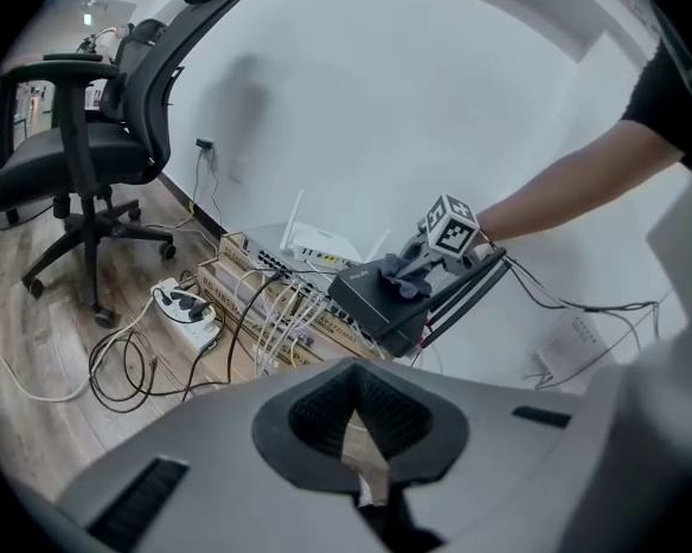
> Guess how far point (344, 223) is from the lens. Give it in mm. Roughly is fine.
It's roughly 550 mm from the lens.
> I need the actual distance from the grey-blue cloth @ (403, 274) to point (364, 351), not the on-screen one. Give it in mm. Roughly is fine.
180 mm or so.
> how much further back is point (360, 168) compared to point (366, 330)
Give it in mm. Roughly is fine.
182 mm behind.
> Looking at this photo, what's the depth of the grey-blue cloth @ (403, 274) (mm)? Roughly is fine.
Depth: 358 mm.
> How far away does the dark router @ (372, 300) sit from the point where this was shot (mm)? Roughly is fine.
The camera is 285 mm from the dark router @ (372, 300).
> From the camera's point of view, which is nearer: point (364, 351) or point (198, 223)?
It's point (364, 351).
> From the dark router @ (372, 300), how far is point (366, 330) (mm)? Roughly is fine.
approx 51 mm
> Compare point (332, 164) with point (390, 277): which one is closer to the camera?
Looks like point (390, 277).
